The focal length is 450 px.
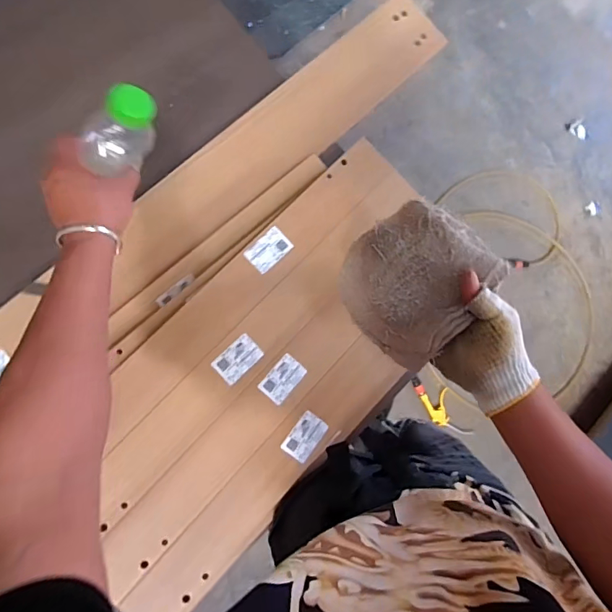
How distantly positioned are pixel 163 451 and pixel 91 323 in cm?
23.0

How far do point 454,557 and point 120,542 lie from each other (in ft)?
1.325

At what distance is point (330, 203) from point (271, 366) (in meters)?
0.242

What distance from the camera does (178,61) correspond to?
25.10 inches

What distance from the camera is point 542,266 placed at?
1.413m

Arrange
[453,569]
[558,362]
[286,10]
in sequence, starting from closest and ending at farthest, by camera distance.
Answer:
[453,569] → [286,10] → [558,362]

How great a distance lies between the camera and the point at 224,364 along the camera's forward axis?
23.94 inches

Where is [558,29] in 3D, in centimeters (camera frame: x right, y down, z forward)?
(90.4, -99.2, 143.6)

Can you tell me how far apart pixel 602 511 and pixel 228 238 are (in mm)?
543

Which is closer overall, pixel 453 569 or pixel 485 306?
pixel 453 569

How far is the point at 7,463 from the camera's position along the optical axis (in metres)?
0.346

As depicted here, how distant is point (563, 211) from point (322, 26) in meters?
1.002

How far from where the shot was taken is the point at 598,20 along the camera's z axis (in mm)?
1467

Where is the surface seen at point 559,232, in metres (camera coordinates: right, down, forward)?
(0.861, -0.252, 1.429)

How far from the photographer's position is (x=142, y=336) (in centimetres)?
61.1

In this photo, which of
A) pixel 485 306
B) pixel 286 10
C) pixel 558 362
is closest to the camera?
pixel 485 306

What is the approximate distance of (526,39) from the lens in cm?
139.3

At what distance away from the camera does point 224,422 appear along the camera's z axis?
61.2 centimetres

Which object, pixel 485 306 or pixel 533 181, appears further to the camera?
pixel 533 181

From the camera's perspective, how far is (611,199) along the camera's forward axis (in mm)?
1453

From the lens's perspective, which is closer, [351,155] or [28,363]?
[28,363]

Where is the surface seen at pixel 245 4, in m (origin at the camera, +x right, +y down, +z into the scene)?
(-0.175, -0.884, 1.237)

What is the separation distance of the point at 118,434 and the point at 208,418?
105mm
